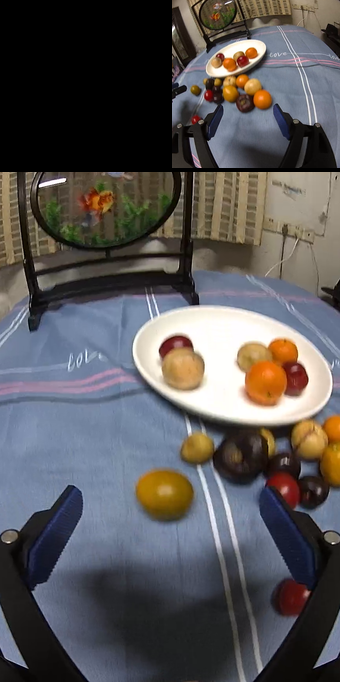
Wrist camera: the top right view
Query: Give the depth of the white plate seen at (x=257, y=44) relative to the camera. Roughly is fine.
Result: 33 centimetres
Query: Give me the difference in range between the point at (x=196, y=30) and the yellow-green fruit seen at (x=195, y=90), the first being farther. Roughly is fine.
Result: 75 centimetres
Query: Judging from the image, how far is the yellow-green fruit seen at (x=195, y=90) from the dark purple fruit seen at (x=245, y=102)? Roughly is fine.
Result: 19 centimetres
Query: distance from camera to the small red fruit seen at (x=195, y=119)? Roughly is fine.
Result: 15 centimetres
